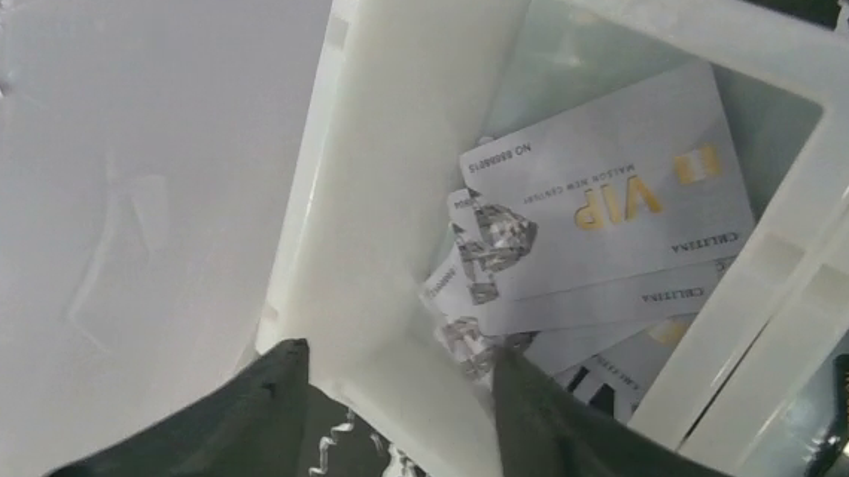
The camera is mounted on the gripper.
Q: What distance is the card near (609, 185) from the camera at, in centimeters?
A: 19.5cm
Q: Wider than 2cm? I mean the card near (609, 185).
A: yes
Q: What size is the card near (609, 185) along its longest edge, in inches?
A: 3.1in
